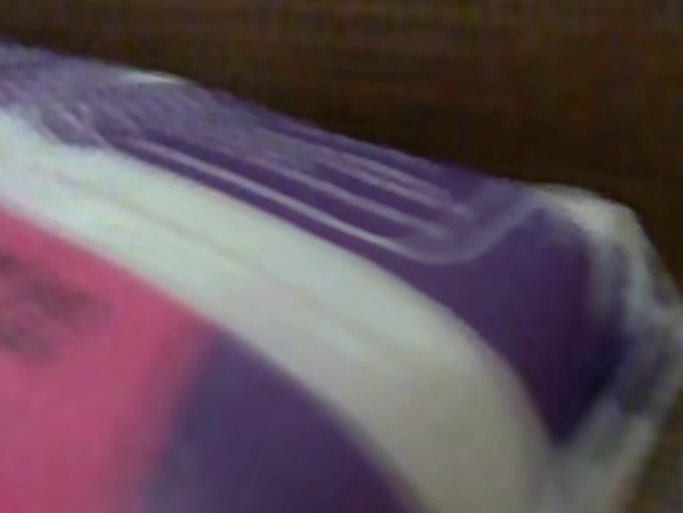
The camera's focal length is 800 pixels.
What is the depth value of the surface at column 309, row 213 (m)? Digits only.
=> 0.068
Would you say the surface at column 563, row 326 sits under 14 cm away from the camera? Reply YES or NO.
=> YES.
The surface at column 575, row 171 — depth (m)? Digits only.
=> 0.078
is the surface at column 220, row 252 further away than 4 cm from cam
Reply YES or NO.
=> YES.
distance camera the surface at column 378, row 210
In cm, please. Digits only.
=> 6.9
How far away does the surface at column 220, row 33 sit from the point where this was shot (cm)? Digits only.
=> 9.1
